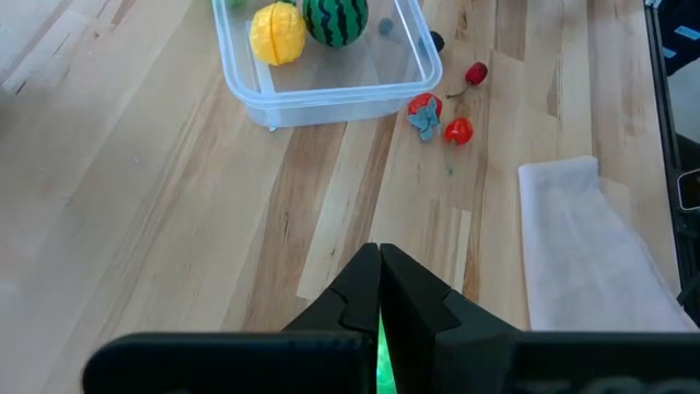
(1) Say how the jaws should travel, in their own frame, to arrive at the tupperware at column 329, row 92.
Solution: left 0.028 meters, up 0.041 meters, forward 0.174 meters
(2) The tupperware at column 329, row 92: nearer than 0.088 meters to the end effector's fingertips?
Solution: no
